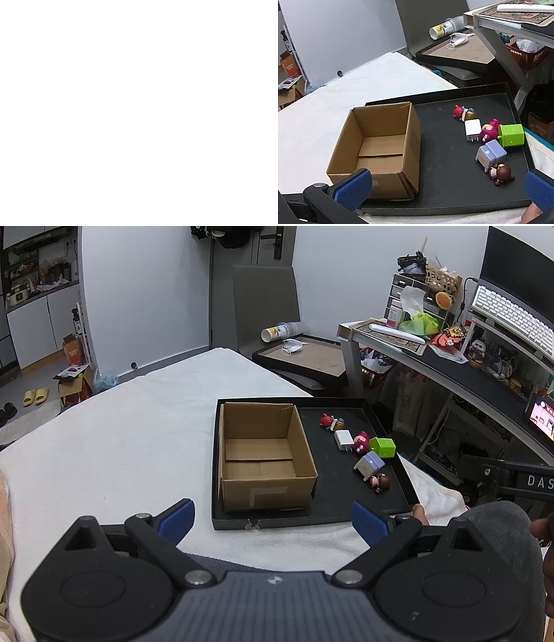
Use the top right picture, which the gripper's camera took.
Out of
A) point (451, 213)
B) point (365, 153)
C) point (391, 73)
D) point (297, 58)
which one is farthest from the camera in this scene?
point (297, 58)

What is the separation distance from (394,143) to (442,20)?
31.42 inches

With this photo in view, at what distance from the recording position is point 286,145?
0.692 meters

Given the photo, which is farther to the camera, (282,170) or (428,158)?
(282,170)

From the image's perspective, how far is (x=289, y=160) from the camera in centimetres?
63.1

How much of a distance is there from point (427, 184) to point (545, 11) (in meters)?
0.494

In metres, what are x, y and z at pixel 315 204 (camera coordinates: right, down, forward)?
(-0.036, 0.032, 0.075)

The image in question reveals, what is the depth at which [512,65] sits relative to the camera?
0.735 meters

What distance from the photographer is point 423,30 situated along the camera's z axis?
1101 millimetres

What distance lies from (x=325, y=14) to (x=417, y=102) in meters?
1.364

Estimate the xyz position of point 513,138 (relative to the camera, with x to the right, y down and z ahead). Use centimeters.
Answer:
(19.8, 5.3, 45.9)

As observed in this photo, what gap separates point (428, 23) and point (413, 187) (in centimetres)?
88.7

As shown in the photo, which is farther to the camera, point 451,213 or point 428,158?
point 428,158

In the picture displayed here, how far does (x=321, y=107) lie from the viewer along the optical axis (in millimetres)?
817

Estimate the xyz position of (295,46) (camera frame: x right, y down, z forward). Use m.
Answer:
(-0.924, -0.487, 1.598)

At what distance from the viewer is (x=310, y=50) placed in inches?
66.07

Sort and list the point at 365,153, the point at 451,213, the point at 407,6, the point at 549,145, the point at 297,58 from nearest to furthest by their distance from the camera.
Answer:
the point at 451,213 < the point at 549,145 < the point at 365,153 < the point at 407,6 < the point at 297,58

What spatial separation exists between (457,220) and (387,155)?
9.01 inches

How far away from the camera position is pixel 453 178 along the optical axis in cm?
47.0

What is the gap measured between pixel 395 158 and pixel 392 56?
1.882 ft

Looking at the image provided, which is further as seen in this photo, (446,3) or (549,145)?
(446,3)

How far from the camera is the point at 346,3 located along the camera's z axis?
1.656 m

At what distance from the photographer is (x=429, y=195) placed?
45.1cm
